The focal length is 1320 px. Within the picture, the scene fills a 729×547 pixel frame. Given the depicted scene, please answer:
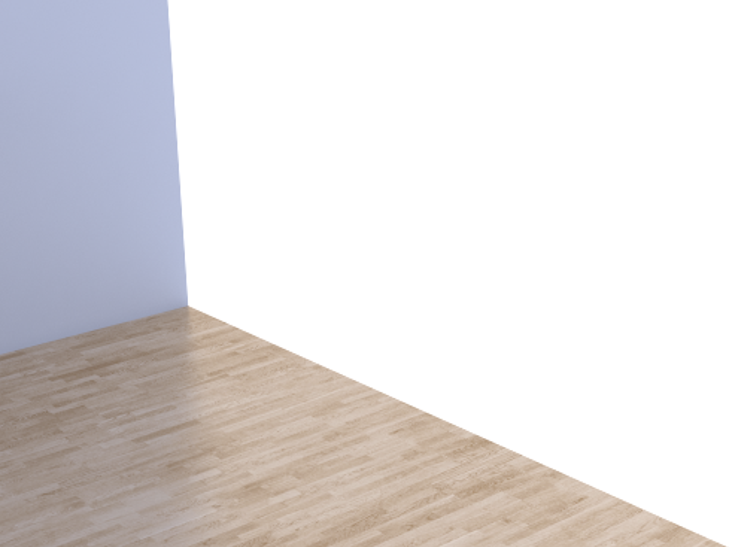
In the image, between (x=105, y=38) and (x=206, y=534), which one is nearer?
(x=206, y=534)

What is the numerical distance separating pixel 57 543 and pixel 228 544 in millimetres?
379

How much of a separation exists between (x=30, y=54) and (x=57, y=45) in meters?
0.09

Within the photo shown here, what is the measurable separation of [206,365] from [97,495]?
2.75ft

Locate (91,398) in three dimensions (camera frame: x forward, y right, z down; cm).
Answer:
(366, -76, 35)

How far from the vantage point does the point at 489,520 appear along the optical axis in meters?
2.95

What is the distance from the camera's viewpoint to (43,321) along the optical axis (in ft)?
13.3

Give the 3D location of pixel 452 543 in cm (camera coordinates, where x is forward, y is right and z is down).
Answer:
(286, 19, 59)

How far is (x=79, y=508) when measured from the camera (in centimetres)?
304

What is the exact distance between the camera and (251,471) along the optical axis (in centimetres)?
321

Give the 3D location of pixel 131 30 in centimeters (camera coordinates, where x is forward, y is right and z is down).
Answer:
(404, -70, -73)

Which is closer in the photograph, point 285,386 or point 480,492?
point 480,492

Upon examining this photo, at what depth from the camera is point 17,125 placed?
387 cm

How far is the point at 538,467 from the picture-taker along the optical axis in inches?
126

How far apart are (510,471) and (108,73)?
1769 millimetres

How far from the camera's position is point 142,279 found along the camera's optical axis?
4265 mm

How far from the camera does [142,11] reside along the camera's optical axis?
13.3 ft

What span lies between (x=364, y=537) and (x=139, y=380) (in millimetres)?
1133

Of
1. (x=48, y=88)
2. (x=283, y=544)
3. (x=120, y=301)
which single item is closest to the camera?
(x=283, y=544)

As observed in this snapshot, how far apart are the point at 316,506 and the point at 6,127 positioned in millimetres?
1560

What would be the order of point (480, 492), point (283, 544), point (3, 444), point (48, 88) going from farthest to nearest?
point (48, 88), point (3, 444), point (480, 492), point (283, 544)

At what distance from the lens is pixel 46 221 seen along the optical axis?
13.1 ft

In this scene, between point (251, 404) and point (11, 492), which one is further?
point (251, 404)
